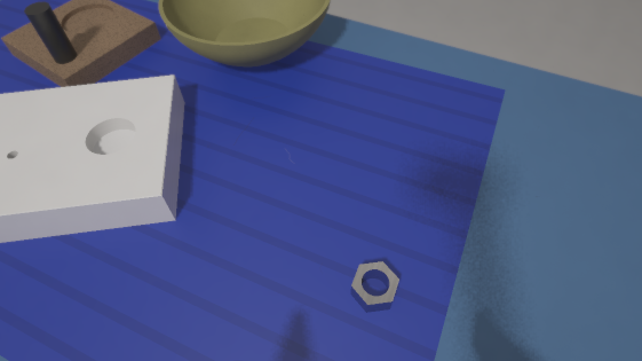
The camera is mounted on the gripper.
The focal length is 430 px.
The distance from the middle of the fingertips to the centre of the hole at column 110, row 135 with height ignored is 0.181 m.
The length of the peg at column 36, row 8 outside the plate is 0.038 m.
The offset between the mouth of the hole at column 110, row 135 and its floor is 0.009 m.
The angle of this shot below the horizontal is 54°.
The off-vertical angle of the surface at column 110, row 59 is 1°.
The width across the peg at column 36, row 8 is 0.015 m.
